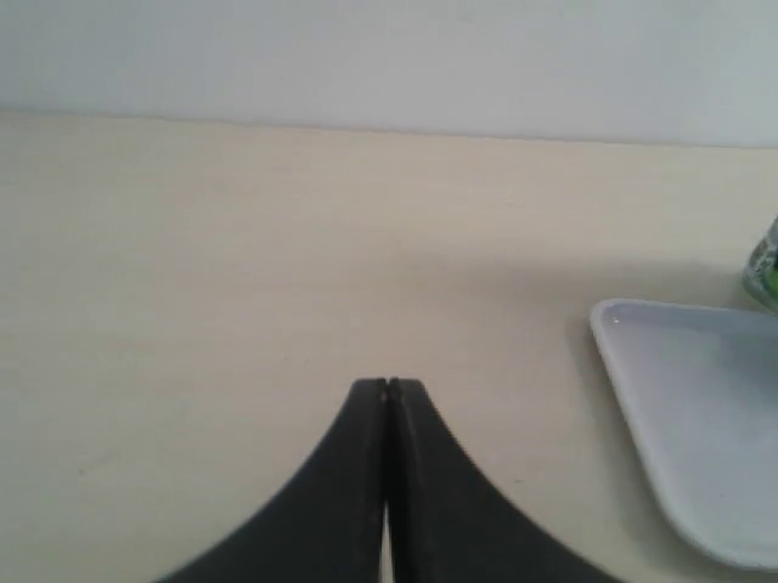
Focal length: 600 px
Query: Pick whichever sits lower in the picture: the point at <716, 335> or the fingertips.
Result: The fingertips.
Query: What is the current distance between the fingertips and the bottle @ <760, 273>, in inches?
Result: 16.9 in.
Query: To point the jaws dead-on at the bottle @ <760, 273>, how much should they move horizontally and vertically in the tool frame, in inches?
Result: 10.8 in to the right and 3.6 in down.
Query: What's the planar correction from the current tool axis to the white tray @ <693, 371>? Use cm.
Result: 19.9 cm to the right and 13.1 cm down.
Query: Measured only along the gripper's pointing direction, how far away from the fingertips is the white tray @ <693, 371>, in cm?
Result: 24.4 cm.
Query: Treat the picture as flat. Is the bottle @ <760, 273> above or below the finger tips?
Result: Above.
